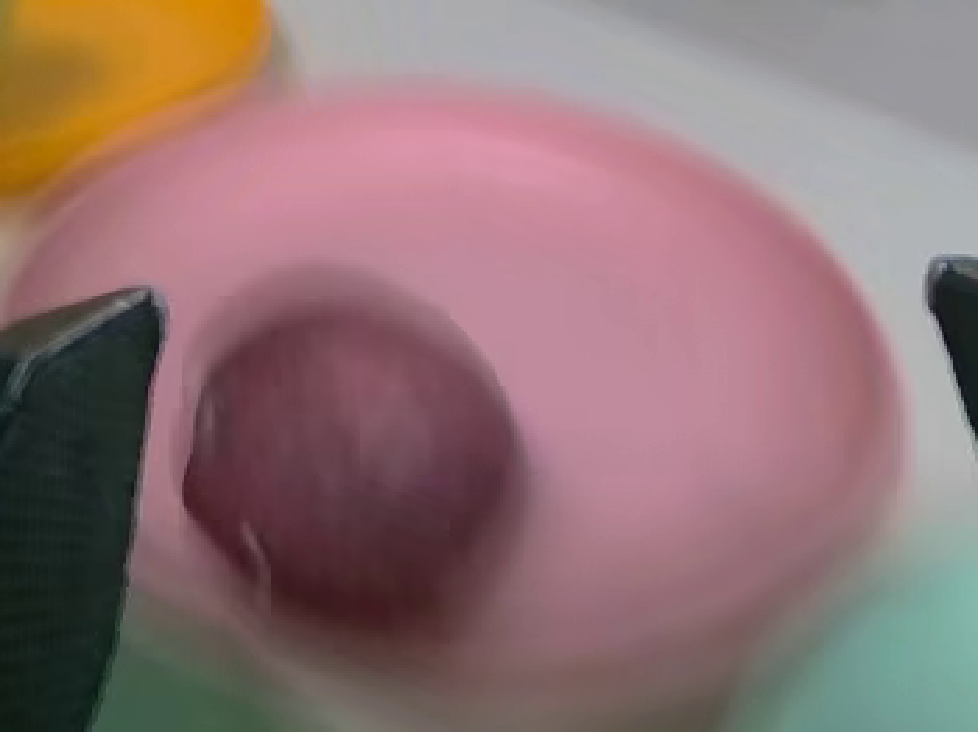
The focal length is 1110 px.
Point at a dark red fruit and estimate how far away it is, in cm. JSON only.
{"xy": [353, 459], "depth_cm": 18.3}
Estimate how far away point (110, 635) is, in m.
0.084
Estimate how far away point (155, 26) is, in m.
0.380
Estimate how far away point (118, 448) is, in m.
0.087
